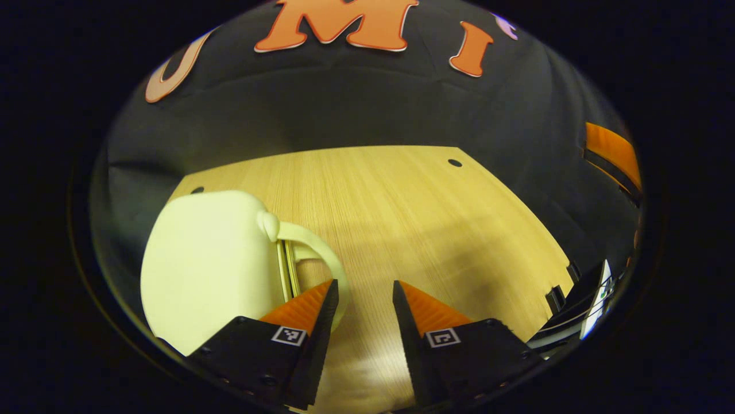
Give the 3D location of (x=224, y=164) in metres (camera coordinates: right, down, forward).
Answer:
(-0.505, -0.182, 0.485)

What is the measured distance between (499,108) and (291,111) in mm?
818

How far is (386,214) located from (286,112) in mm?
432

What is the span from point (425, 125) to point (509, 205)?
0.41m

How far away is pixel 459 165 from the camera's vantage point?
0.55 m

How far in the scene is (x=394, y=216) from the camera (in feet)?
1.17

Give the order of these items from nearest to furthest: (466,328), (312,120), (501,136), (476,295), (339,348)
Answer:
1. (466,328)
2. (339,348)
3. (476,295)
4. (312,120)
5. (501,136)

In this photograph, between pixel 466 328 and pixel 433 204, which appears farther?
pixel 433 204

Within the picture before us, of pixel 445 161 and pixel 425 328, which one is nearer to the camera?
pixel 425 328

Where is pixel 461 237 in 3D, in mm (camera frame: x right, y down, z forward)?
(186, 62, 324)

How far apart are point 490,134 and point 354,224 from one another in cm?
76.0

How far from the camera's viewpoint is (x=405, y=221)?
0.35 metres

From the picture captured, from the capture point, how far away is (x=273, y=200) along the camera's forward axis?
373mm

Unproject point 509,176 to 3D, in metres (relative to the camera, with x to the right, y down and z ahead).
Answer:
(0.744, -0.198, 0.735)

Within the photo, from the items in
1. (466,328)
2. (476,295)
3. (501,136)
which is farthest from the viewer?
(501,136)

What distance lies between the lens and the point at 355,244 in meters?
0.30

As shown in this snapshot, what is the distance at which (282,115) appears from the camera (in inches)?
16.77

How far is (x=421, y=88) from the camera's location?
0.42 m

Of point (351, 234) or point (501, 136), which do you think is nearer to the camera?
point (351, 234)

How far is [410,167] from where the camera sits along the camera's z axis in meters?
0.50

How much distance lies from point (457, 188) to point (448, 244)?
0.683 ft

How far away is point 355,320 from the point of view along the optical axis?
206 millimetres

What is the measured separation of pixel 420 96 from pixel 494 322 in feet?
2.01
